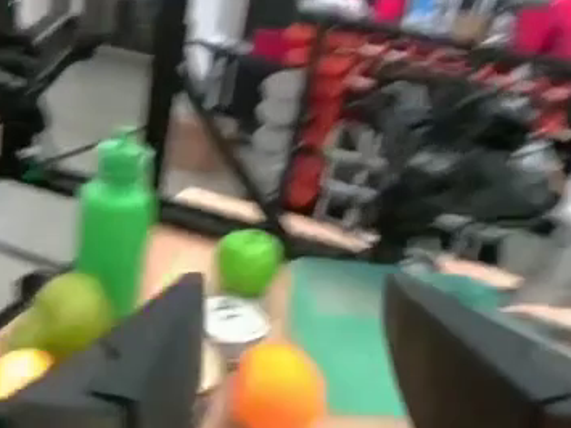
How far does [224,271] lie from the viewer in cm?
61.8

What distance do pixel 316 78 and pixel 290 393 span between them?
242.5 cm

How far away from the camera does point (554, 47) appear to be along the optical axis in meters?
2.080

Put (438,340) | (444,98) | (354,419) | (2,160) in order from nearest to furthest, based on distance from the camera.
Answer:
1. (438,340)
2. (354,419)
3. (444,98)
4. (2,160)

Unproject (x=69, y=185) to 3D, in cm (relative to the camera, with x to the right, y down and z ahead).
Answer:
(-34.2, -4.4, 80.0)

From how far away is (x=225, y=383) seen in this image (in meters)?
0.484

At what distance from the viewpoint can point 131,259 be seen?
512 mm

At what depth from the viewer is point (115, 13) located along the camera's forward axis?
508.6 centimetres

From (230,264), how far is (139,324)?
0.536m

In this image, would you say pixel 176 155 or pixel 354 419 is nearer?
pixel 354 419

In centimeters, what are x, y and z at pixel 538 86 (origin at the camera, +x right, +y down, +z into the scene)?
(98.1, -50.1, 211.4)

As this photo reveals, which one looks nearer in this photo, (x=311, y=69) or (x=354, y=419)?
(x=354, y=419)

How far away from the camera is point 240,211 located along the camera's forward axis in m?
0.848

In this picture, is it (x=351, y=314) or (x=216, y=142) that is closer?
(x=351, y=314)

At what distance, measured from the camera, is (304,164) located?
2.849 metres

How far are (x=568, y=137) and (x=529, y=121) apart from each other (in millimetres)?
1885

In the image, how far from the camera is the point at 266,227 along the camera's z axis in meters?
0.753

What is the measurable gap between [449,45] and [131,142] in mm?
1932

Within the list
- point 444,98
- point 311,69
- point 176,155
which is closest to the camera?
point 444,98

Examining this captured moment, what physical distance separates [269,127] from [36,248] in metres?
1.389

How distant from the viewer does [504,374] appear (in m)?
0.067

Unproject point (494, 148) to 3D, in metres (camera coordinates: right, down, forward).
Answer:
(0.217, -0.068, 0.564)

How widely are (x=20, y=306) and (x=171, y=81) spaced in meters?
0.355
